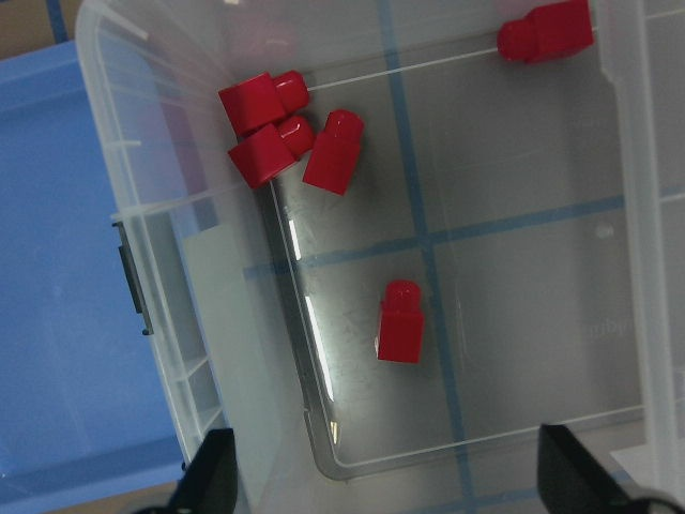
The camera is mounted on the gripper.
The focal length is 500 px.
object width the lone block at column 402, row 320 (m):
0.033
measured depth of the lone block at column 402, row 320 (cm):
36.1
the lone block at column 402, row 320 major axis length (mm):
62
